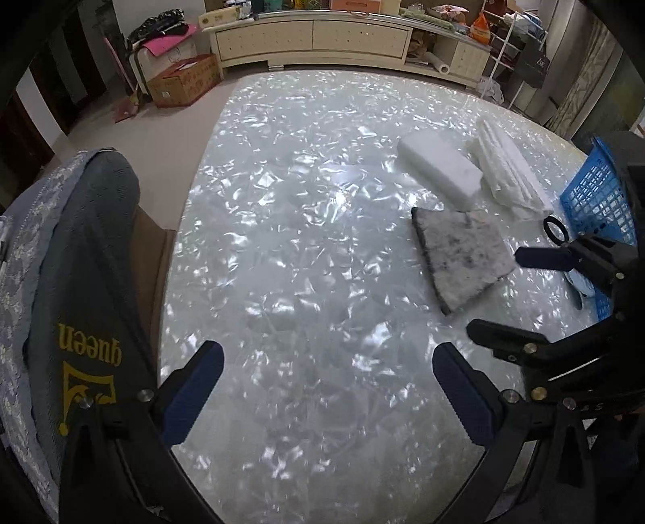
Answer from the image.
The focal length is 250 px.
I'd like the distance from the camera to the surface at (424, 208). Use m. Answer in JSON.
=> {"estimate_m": 0.215}
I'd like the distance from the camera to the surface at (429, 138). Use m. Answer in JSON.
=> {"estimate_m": 0.227}
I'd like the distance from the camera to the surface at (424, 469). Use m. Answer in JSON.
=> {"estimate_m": 0.131}
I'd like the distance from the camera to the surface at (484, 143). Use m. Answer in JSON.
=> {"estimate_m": 0.218}
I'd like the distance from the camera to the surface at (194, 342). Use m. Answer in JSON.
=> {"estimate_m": 0.160}
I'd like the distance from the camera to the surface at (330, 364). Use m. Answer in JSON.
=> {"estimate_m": 0.161}
